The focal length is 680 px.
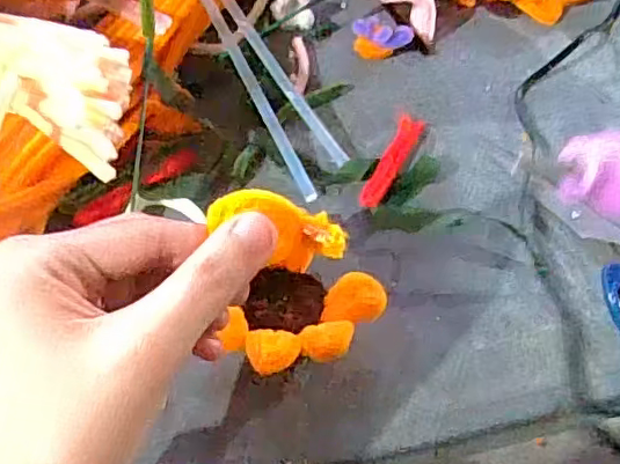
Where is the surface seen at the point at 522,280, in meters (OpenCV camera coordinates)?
(0.107, 0.025, 0.341)

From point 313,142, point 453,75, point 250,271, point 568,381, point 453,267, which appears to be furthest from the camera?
point 453,75

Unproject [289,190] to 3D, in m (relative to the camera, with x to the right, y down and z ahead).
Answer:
(-0.012, -0.024, 0.380)

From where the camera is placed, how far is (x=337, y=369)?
31.4 cm

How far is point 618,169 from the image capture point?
0.229 meters

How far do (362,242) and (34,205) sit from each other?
165 mm

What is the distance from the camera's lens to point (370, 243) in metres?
0.352

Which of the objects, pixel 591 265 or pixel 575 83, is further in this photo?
pixel 575 83

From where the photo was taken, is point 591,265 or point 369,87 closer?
point 591,265

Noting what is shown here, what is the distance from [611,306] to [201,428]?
205mm

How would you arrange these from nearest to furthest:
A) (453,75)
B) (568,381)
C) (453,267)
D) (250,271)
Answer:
1. (250,271)
2. (568,381)
3. (453,267)
4. (453,75)

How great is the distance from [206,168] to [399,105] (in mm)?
127

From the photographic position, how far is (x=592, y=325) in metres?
0.326

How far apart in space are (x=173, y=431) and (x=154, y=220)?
0.396 feet

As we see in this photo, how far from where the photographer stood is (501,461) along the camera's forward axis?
1021mm

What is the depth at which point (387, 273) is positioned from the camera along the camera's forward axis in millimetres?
341

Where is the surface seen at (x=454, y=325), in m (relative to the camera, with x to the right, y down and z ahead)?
(0.070, 0.045, 0.327)

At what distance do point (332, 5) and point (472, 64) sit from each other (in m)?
0.108

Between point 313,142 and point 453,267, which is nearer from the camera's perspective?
point 453,267

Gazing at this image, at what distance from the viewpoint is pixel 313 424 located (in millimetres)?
297

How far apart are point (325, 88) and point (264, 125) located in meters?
0.053

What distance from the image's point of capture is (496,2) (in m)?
0.472

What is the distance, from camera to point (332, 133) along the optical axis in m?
0.399
